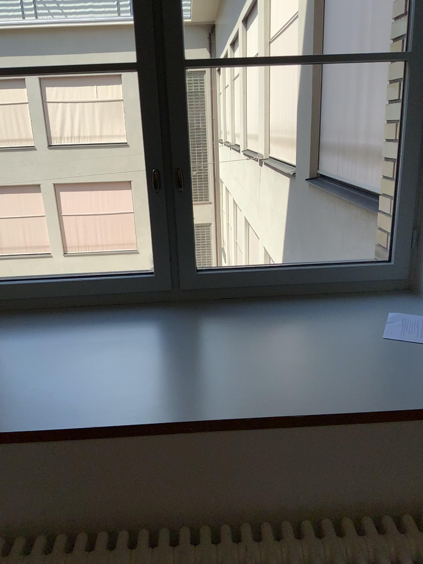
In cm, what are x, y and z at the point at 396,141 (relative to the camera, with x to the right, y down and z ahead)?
(72, -52, 180)

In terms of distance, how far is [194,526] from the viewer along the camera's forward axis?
110cm

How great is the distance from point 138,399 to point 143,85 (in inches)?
38.9

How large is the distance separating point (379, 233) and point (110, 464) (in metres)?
1.45

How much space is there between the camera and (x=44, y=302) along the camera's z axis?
1711mm

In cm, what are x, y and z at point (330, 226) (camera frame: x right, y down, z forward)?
(100, -41, 391)

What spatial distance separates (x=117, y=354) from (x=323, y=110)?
3.51m

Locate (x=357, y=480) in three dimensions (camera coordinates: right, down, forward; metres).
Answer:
(0.34, 0.48, 1.10)

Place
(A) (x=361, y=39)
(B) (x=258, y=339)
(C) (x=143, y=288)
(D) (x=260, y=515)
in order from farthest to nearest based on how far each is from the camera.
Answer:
(A) (x=361, y=39), (C) (x=143, y=288), (B) (x=258, y=339), (D) (x=260, y=515)

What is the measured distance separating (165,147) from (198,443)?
0.95 metres

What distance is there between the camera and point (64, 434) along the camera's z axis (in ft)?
3.33

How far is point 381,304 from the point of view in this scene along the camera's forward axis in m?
1.64

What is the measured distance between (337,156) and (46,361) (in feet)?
11.1

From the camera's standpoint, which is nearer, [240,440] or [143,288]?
[240,440]

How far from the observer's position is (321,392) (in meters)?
1.11

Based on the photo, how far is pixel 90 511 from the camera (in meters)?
1.11

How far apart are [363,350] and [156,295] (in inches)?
29.9

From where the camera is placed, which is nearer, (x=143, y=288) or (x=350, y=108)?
(x=143, y=288)

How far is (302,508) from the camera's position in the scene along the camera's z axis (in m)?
1.11

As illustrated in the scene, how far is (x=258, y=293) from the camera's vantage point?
68.7 inches

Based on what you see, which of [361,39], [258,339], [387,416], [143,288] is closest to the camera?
[387,416]

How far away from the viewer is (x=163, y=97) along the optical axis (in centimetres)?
151

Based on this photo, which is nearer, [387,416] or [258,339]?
[387,416]
